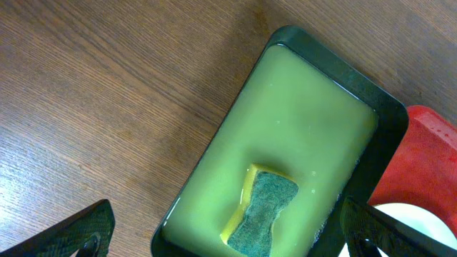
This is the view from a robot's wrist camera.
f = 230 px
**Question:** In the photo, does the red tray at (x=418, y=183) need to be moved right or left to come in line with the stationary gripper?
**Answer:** Left.

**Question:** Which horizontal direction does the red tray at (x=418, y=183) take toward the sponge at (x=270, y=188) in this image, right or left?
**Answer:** Left.

